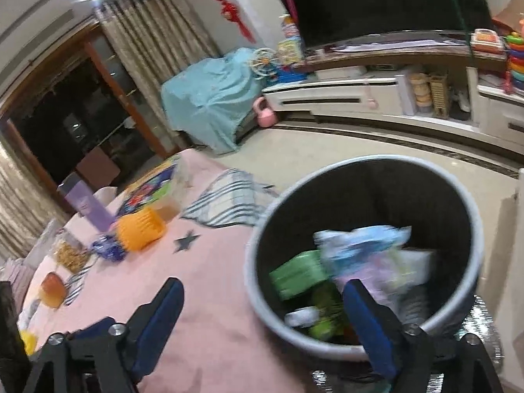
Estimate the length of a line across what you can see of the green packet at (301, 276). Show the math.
Physical span ≈ 3.4 cm
Edges: (291, 258), (308, 289)
Span in pixels = sqrt((308 - 291)^2 + (289 - 258)^2) = 35 px
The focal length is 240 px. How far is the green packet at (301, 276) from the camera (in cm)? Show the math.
Depth = focal length * physical span / span in pixels = 240 * 3.4 / 35 = 23.3 cm
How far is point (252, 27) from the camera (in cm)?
157.1
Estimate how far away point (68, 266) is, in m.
0.486
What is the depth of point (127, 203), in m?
0.479
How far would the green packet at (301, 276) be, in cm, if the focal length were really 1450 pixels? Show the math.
Depth = focal length * physical span / span in pixels = 1450 * 3.4 / 35 = 140.9 cm
